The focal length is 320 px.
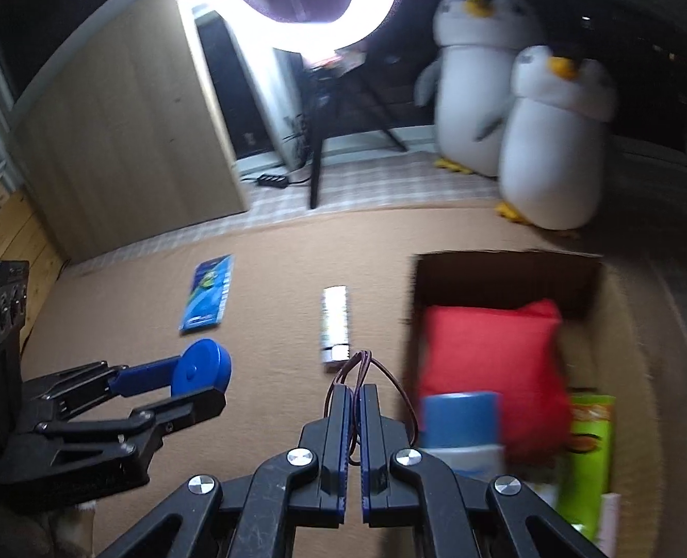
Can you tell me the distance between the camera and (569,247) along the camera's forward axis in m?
0.289

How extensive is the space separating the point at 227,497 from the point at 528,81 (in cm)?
35.4

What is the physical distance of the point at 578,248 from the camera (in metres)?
0.286

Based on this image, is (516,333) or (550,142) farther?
(550,142)

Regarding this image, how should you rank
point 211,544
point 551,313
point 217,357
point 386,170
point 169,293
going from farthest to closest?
point 386,170 > point 169,293 > point 551,313 > point 217,357 > point 211,544

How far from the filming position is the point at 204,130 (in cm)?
39.8

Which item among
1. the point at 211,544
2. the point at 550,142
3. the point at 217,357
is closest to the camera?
the point at 211,544

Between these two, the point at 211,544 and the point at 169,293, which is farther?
the point at 169,293

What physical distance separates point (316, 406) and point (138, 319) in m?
0.305

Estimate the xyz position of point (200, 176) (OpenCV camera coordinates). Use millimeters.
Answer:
(-222, -164, 447)

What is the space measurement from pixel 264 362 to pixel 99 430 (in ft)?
0.629

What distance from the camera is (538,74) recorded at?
0.207m

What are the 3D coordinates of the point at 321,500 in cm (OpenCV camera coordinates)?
(-0.6, 5.2, 6.3)

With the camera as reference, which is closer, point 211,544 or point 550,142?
point 211,544

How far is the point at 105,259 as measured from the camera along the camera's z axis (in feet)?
1.798

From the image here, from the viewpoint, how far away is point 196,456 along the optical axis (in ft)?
0.772

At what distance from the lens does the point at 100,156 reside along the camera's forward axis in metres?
0.422

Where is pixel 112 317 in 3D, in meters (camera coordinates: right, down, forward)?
(-0.368, 0.049, 0.407)

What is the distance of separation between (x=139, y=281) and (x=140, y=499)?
0.340 m

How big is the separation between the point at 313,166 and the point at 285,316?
216 millimetres

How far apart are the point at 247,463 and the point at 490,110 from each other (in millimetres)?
445

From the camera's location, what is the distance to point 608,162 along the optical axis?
0.743 feet

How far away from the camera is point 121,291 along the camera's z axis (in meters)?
0.442
